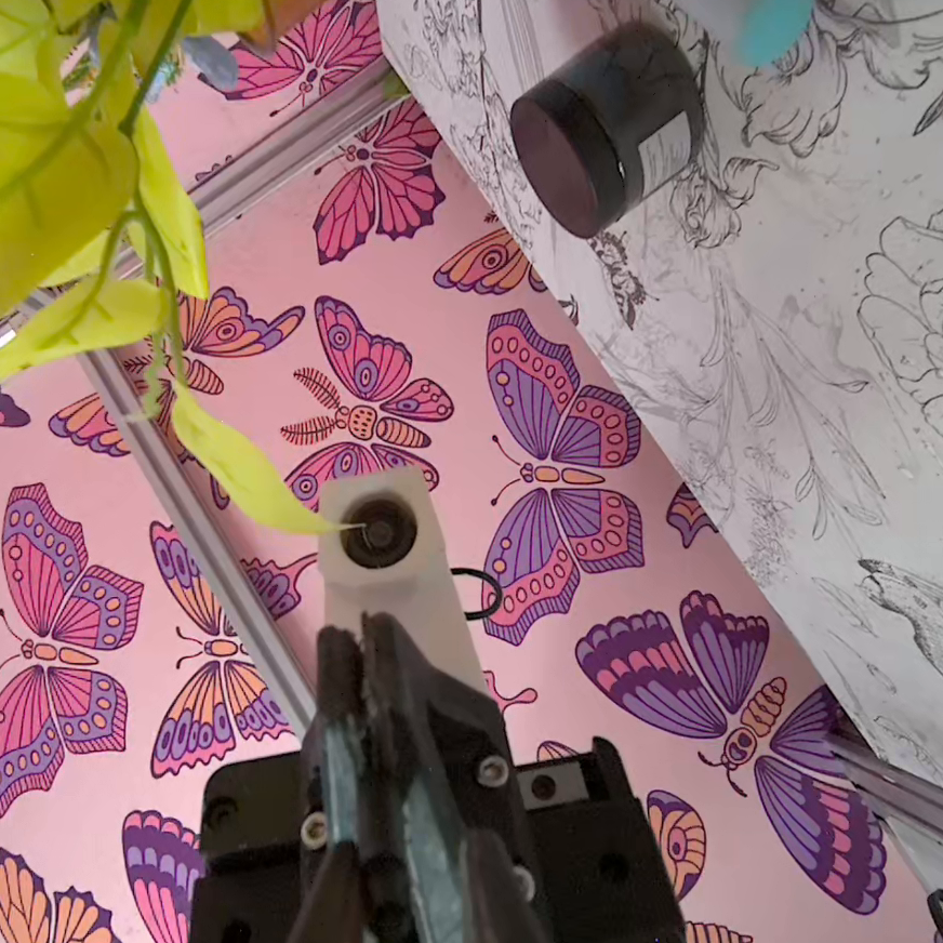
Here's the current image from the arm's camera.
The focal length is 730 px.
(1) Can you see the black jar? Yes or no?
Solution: Yes
